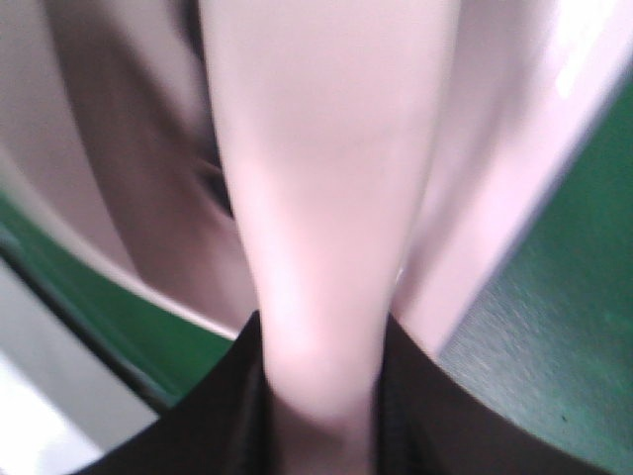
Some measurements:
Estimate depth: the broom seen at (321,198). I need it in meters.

approx. 0.087 m

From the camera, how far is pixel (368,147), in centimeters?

approx. 8.5 cm

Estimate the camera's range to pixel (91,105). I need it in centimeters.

approx. 15.7 cm

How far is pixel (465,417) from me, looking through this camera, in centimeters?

approx. 7.4 cm

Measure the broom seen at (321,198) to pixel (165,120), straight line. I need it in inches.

approx. 4.1 in

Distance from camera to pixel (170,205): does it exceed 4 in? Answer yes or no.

yes

